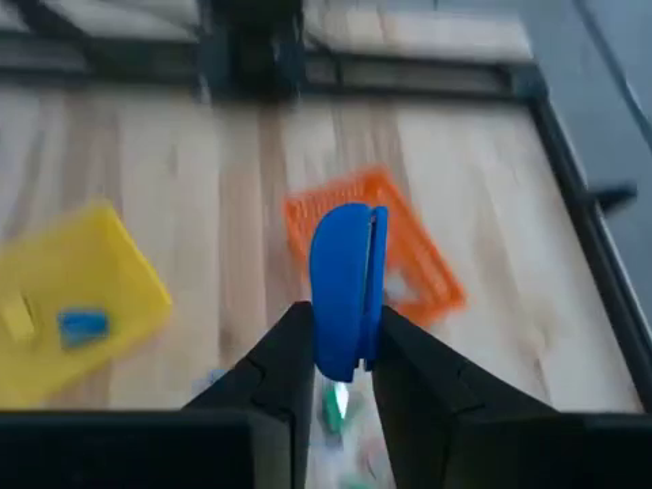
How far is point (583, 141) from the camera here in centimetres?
190.2

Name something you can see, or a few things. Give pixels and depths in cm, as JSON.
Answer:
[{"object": "blue stapler", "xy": [348, 287], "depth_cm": 9.5}]

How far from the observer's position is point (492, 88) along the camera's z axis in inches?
22.79

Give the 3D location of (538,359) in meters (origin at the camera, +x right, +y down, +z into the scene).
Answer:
(0.206, 0.112, 0.439)

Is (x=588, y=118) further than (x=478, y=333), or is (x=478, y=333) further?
(x=588, y=118)

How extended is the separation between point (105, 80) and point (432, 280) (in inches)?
16.01

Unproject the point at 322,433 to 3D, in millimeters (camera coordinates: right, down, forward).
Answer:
(-3, 157, 365)

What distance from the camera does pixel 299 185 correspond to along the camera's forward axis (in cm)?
47.2

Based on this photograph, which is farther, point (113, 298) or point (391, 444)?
point (113, 298)

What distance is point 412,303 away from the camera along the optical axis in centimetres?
40.8

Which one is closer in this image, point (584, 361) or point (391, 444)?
point (391, 444)

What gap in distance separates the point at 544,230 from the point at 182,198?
0.399 metres

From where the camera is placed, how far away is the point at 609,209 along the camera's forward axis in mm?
531

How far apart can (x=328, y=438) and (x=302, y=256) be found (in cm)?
16.0

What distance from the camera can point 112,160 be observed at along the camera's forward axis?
0.440m

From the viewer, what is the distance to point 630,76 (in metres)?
2.183

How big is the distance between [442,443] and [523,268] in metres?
0.462

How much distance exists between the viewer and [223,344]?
383 millimetres
